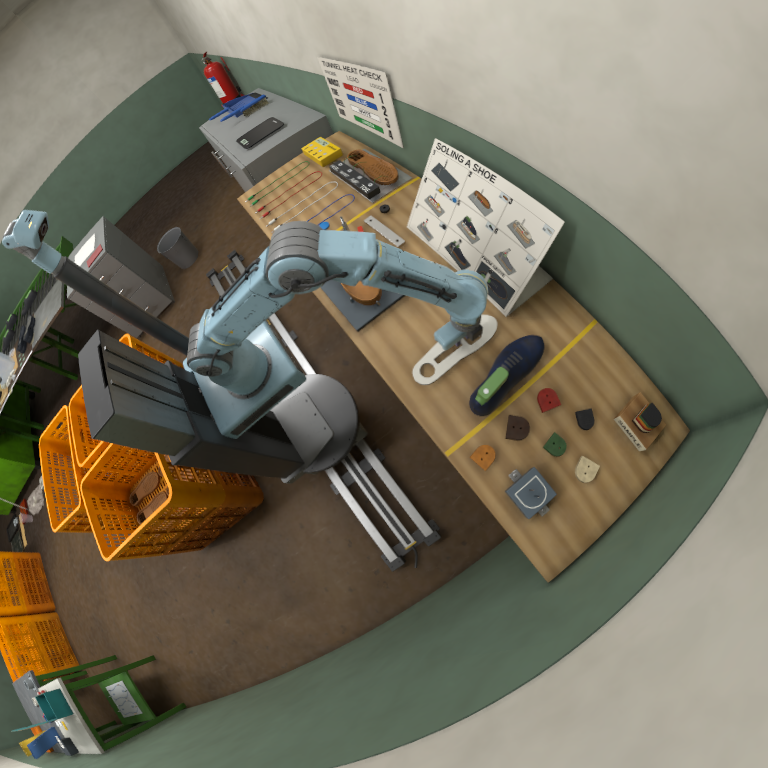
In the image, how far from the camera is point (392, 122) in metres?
0.919

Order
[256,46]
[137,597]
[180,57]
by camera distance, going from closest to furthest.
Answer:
[256,46] → [137,597] → [180,57]

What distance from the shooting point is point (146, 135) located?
8.166 feet

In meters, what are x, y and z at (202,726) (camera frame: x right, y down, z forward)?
(-0.809, 1.526, 0.876)

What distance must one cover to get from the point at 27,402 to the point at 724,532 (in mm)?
4551

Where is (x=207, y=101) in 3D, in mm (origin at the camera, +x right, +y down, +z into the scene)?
(-1932, -3092, 2627)

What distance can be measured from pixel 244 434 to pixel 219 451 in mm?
175

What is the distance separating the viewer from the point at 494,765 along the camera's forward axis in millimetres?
227

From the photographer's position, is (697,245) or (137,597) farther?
(137,597)

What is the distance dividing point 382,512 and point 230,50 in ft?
9.377

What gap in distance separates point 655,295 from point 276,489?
1.742 m

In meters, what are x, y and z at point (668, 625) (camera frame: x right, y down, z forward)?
(0.352, 0.299, 0.259)

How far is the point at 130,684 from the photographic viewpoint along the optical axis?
1.186m

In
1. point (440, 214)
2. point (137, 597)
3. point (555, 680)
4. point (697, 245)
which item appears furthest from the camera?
point (137, 597)

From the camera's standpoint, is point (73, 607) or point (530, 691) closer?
point (530, 691)

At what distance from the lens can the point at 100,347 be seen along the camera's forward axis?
681 millimetres

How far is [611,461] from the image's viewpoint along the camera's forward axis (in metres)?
0.705

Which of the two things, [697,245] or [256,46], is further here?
[256,46]

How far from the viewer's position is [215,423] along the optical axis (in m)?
0.939

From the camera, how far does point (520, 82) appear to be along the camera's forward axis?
0.464 metres

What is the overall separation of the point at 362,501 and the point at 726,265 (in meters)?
1.585

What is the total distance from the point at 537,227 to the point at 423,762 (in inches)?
40.07

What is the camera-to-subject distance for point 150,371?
0.777 meters
